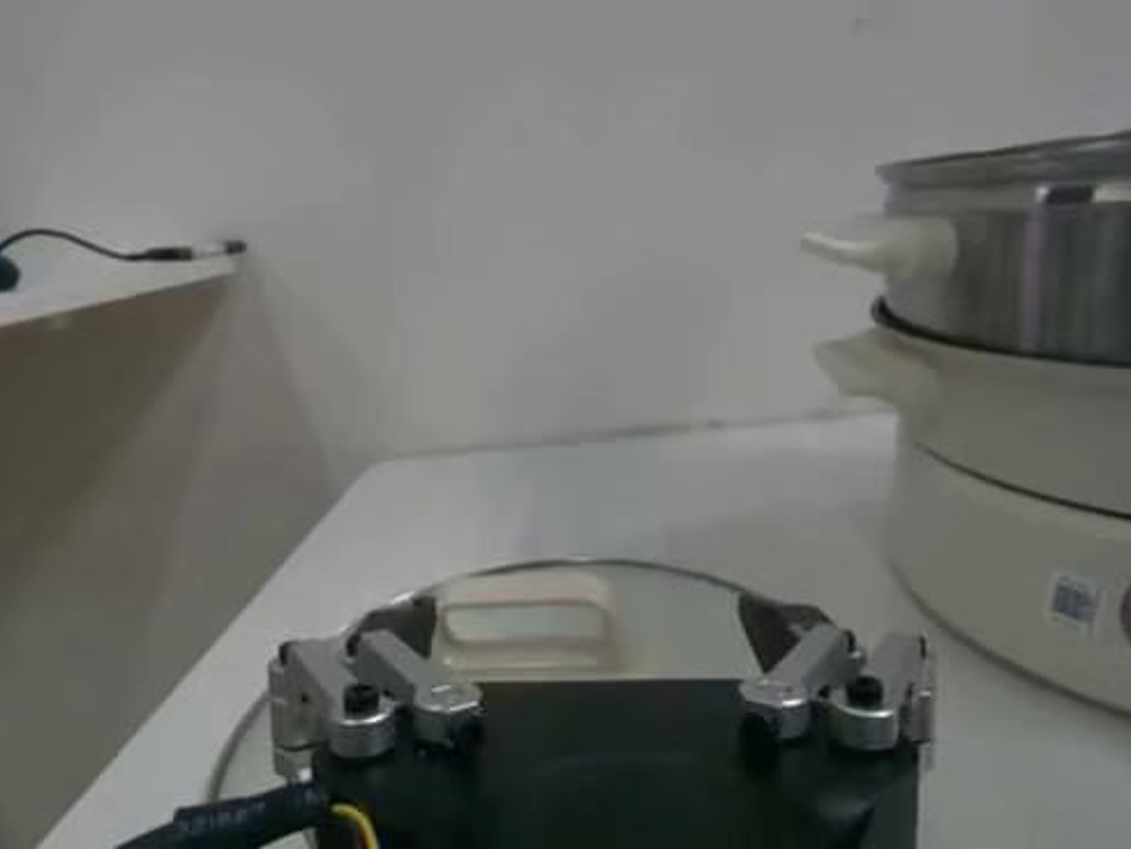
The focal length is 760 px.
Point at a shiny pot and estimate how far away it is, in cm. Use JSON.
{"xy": [1079, 248], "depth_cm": 26.1}
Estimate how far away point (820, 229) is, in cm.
63.8
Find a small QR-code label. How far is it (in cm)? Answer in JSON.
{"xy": [1074, 607], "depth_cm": 29.3}
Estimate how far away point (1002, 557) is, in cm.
31.6
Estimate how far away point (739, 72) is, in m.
0.608
